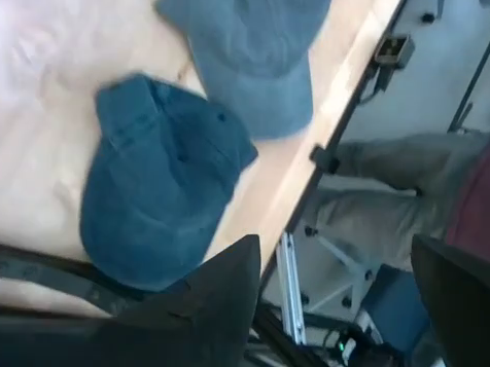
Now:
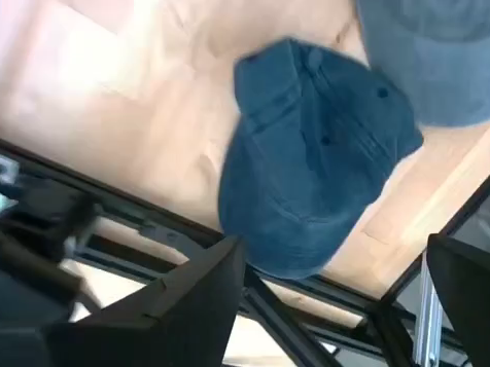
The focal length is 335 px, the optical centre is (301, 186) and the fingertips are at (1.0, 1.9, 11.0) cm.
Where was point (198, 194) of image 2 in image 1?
[57, 220]
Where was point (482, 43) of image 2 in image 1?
[283, 79]
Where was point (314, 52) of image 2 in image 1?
[162, 86]
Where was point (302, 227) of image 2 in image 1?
[173, 234]
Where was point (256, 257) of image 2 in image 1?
[128, 272]
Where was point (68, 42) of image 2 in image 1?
out of view
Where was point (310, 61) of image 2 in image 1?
[160, 92]
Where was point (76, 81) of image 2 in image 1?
out of view
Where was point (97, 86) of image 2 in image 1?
out of view
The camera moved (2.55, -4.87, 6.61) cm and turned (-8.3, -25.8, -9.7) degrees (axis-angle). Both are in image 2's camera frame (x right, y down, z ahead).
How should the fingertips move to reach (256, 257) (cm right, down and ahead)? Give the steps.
In image 1: (128, 272)
Lens distortion: small
Without the rotation = (128, 272) rotated by (8.3, 25.8, 9.7) degrees = (287, 200)
Shift in y = 200 - 257 = -57 px
Pixels from centre = 200 - 186 = 14 px
Depth = (focal length × move down - pixels from centre × move ahead) / shift = (335 × (-4.87) - 14 × 6.61) / (-57) = (-1631.45 - 92.54) / (-57) = -1723.99 / (-57) = 30.2 cm
Right of the camera = (x - centre x) × depth / focal length = (256 - 301) × 30.2 / 335 = -4.1 cm
Down from the camera = (y - centre y) × depth / focal length = (257 - 186) × 30.2 / 335 = 6.4 cm
Offset = (right, down, depth) - fingertips = (-4.1, 6.4, 30.2) - (1.0, 1.9, 11.0) = (-5.1, 4.5, 19.2) cm
Between the fingers? no
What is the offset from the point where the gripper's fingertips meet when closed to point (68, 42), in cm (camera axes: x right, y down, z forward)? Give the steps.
In image 1: out of view, so can't triangulate
Depth by eye ≈ 24.1 cm
Right of the camera ≈ -17.0 cm
Down from the camera ≈ -10.5 cm
Offset = (right, down, depth) - fingertips = (-17.0, -10.5, 24.1) - (1.0, 1.9, 11.0) = (-18.0, -12.4, 13.1) cm
Between the fingers? no
